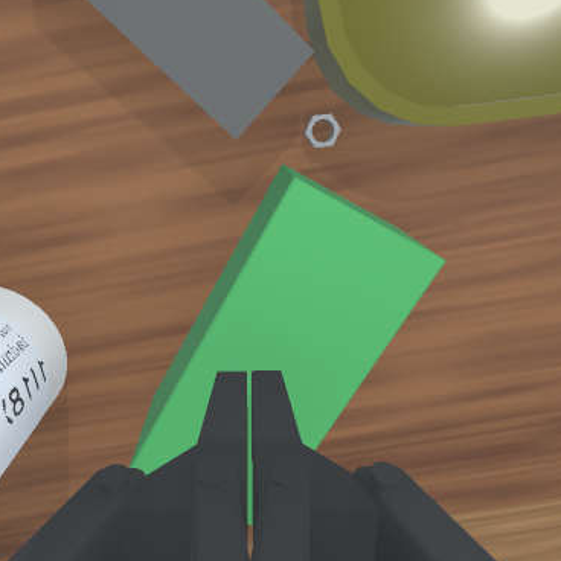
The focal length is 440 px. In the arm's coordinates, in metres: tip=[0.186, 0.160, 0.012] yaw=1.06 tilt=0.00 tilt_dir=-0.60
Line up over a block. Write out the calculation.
Block: pixel (293, 316)
Spot straight below the gripper: (249, 368)
Gap right in the image ≈ 0.012 m
Gap up in the image ≈ 0.015 m
Image right, in the arm's axes = (cos(yaw), sin(yaw)) = (cos(1.06), sin(1.06)) = (0.489, 0.872)
Image up, in the arm's axes = (-sin(yaw), cos(yaw)) = (-0.872, 0.489)
Move = gap right × image right + gap up × image up = 0.012 × (0.489, 0.872) + 0.015 × (-0.872, 0.489) = (-0.007, 0.018) m
New position = tip + move = (0.186, 0.160) + (-0.007, 0.018) = (0.179, 0.178) m
Distance to move = √((-0.007)² + 0.018²) = 0.019 m
Lined up already (within 0.02 m)? 0.019 < 0.02, so yes
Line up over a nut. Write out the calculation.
Nut: pixel (333, 130)
Spot straight below the gripper: (249, 368)
Gap right in the image ≈ 0.027 m
Gap up in the image ≈ 0.062 m
Image right, in the arm's axes = (cos(yaw), sin(yaw)) = (cos(1.06), sin(1.06)) = (0.489, 0.872)
Image up, in the arm's axes = (-sin(yaw), cos(yaw)) = (-0.872, 0.489)
Move = gap right × image right + gap up × image up = 0.027 × (0.489, 0.872) + 0.062 × (-0.872, 0.489) = (-0.041, 0.054) m
New position = tip + move = (0.186, 0.160) + (-0.041, 0.054) = (0.145, 0.214) m
Distance to move = √((-0.041)² + 0.054²) = 0.068 m
Lined up already (within 0.02 m)? 0.068 ≥ 0.02, so no
